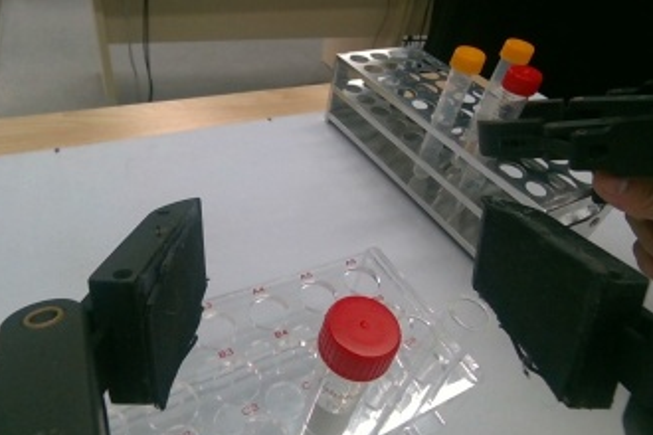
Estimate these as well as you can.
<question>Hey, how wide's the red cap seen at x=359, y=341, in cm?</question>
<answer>1.9 centimetres</answer>
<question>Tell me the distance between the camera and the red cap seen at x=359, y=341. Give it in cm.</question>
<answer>10.9 centimetres</answer>
